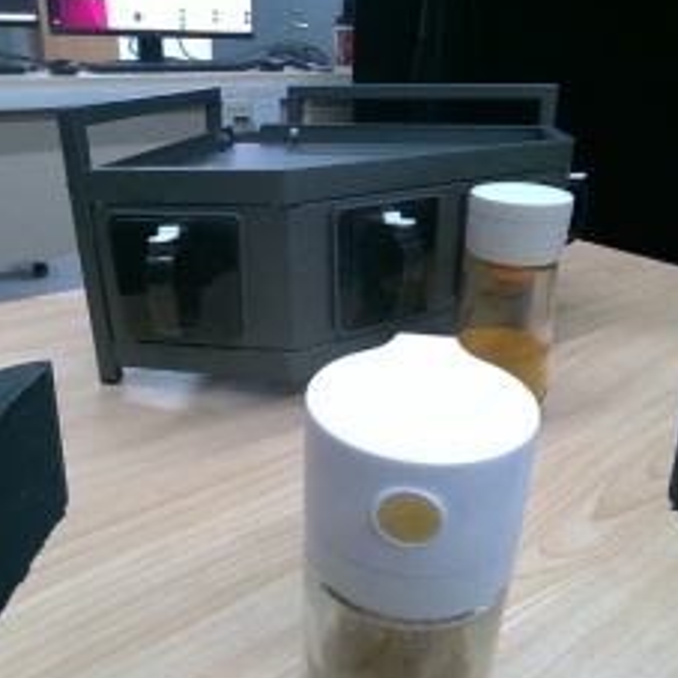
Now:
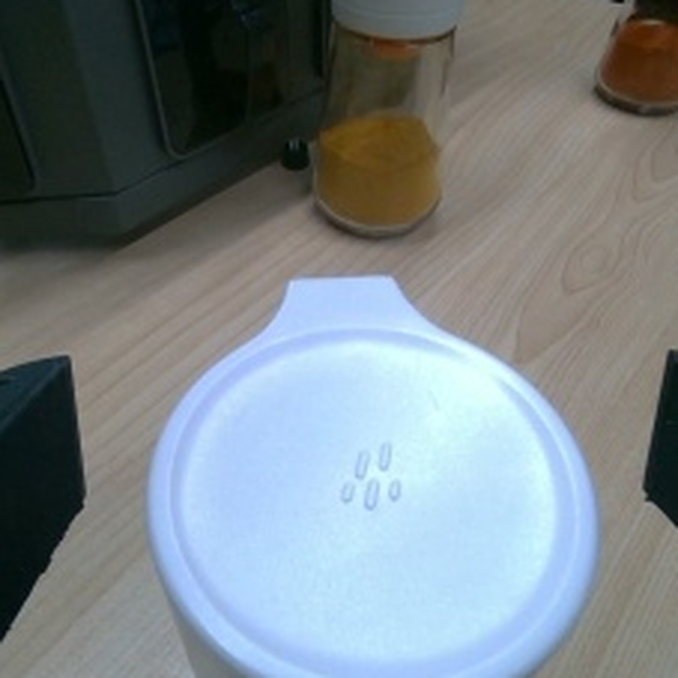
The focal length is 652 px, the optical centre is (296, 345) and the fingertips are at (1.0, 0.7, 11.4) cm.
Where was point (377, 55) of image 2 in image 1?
[497, 277]
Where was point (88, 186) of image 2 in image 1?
[275, 343]
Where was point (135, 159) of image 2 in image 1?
[312, 330]
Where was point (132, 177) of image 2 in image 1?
[307, 342]
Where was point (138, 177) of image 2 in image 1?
[312, 343]
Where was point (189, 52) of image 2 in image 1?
[362, 265]
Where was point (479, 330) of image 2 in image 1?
[564, 491]
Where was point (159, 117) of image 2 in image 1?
[334, 304]
